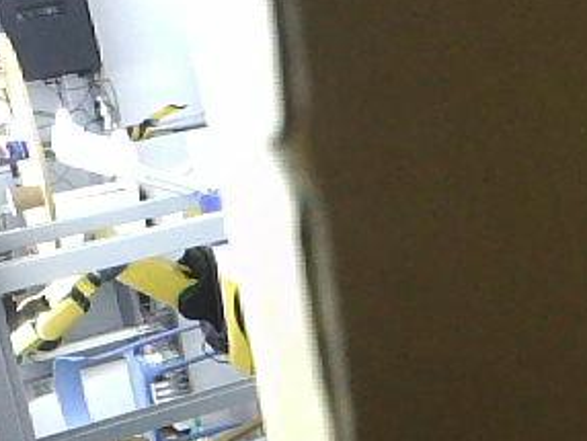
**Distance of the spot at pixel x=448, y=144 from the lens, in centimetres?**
Estimated at 13.4 centimetres.

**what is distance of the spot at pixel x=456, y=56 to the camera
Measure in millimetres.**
Roughly 132 millimetres.

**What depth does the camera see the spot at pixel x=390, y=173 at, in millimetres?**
Close to 132 millimetres.

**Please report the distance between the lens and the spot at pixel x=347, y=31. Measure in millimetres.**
About 126 millimetres.

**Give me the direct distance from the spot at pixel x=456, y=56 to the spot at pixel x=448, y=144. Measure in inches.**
Somewhere around 0.4 inches.

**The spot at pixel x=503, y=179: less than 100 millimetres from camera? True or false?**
False.

